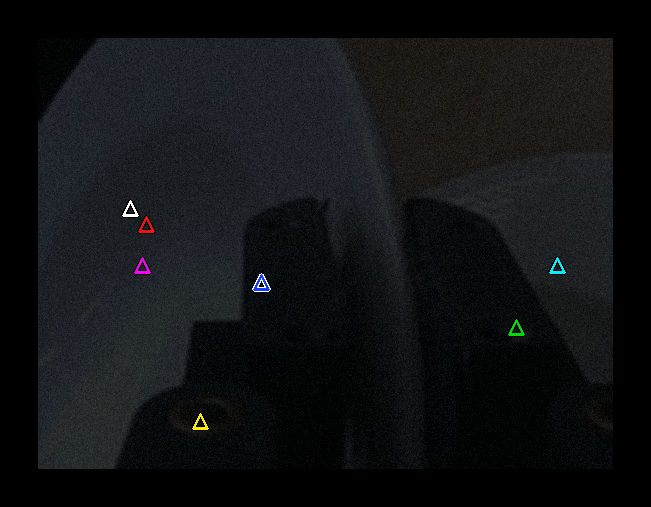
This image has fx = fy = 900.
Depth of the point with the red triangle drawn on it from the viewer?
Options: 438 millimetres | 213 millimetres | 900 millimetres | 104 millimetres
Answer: 213 millimetres
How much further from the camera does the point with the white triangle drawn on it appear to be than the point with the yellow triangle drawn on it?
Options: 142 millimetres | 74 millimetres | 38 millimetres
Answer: 142 millimetres
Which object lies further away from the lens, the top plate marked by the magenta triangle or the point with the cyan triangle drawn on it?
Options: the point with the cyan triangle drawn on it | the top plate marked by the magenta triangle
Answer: the top plate marked by the magenta triangle
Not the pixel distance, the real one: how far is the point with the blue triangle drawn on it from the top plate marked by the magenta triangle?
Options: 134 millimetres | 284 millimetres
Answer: 134 millimetres
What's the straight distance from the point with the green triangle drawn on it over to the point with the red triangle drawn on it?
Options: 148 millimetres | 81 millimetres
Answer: 148 millimetres
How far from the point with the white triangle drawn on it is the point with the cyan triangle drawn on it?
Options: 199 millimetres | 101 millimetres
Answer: 101 millimetres
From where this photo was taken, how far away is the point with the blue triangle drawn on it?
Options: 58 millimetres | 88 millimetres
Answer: 88 millimetres
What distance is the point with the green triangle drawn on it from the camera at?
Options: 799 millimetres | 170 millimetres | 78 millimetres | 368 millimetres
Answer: 78 millimetres
